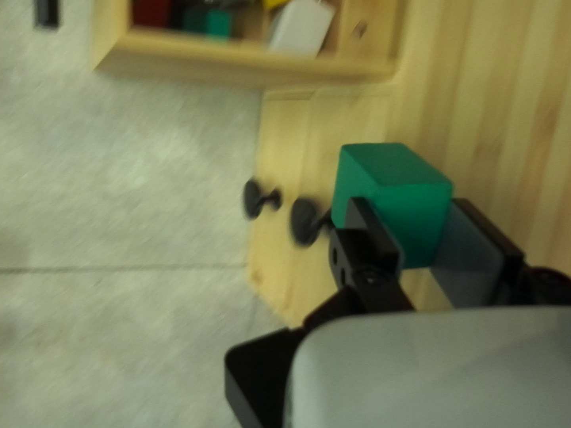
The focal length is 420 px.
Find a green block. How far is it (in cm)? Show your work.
Pixel: (386, 174)
Endpoints: (335, 186), (446, 218)
Size in pixels = √((446 - 335)² + (218 - 186)²) = 116 px
Actual size ≈ 4.5 cm
Distance = focal length · actual size / size in pixels = 420 · 4.5 / 116 = 16.3 cm
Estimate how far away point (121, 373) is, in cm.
36.9
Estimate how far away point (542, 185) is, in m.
0.265
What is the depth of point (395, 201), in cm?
14.7
